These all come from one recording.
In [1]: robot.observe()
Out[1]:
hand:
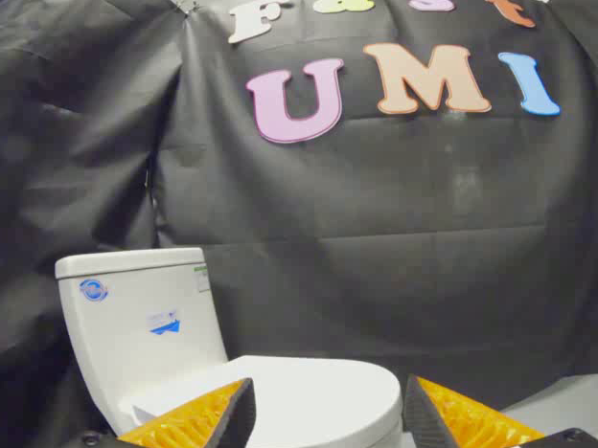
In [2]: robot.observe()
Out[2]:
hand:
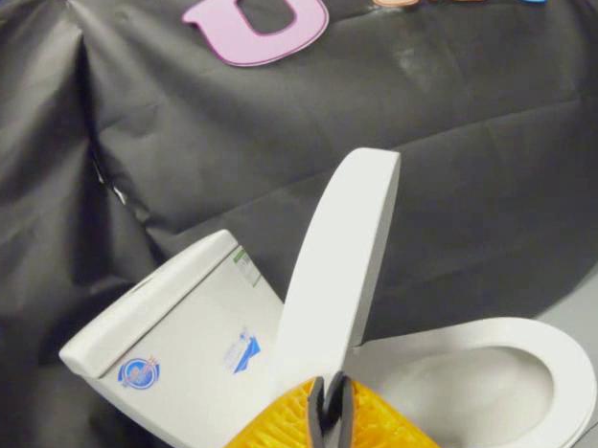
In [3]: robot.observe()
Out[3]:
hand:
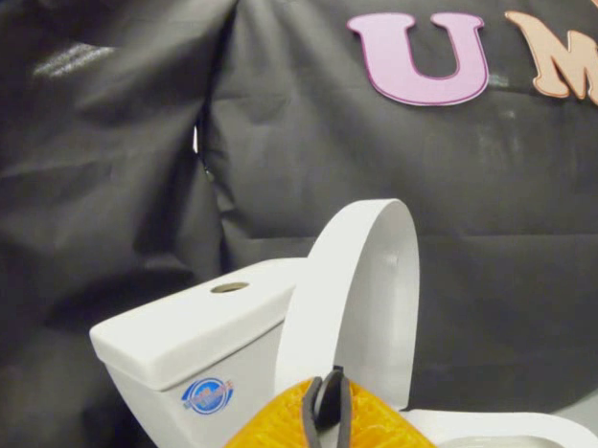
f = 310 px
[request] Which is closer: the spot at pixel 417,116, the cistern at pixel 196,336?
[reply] The cistern at pixel 196,336.
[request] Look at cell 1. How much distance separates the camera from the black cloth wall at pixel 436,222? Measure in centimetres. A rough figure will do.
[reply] 75cm.
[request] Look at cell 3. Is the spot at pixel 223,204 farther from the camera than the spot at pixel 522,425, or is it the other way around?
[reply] The spot at pixel 223,204.
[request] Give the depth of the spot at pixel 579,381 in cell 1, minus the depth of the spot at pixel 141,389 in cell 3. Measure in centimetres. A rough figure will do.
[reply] 43cm.
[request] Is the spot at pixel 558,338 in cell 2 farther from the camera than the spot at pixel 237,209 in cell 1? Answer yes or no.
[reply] No.
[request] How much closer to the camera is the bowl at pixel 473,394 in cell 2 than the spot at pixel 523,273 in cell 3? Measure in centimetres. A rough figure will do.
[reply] 19cm.
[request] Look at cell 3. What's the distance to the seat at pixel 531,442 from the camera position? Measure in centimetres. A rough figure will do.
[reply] 26cm.
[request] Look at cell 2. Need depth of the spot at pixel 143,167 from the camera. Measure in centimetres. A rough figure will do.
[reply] 66cm.
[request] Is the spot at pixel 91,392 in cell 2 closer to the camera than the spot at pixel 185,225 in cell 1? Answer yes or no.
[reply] Yes.
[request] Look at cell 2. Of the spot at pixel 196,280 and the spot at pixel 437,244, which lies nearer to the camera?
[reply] The spot at pixel 196,280.
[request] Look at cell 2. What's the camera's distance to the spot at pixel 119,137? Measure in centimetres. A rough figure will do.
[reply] 64cm.
